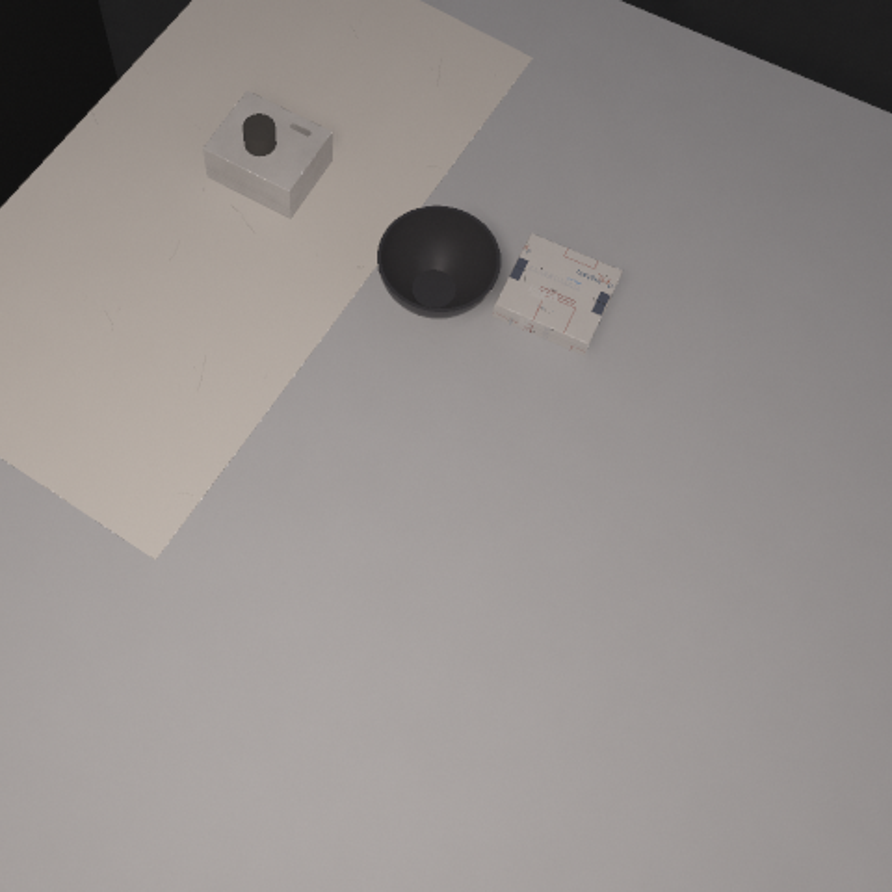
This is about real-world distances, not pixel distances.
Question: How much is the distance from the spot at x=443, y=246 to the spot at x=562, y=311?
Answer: 0.119 metres

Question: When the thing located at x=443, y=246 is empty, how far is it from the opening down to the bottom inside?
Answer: 0.050 metres

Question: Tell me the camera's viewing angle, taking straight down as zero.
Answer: 23°

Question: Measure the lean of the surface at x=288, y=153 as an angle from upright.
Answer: 90°

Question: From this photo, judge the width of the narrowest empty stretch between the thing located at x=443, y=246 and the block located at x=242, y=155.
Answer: 0.094 metres

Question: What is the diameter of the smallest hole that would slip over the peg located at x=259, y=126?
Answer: 0.029 metres

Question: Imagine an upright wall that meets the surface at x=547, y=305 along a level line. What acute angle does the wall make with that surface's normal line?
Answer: 0°

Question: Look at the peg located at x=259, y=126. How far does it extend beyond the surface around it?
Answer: 0.022 metres

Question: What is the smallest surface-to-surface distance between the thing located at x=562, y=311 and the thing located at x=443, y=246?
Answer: 0.013 metres

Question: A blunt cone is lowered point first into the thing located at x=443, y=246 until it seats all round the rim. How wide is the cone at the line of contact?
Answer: 0.097 metres

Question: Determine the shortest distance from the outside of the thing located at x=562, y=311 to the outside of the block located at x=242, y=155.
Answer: 0.196 metres

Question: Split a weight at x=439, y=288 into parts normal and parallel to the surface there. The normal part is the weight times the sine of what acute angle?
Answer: 90°

